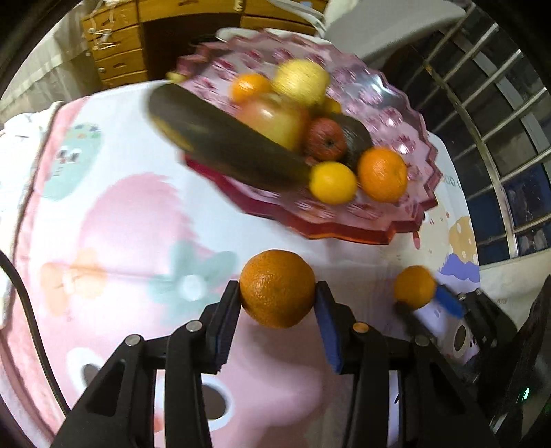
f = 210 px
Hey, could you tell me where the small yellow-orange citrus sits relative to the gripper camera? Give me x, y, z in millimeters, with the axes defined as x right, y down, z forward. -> [41, -36, 143]
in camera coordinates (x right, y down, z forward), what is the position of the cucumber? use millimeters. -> [-26, -47, 95]
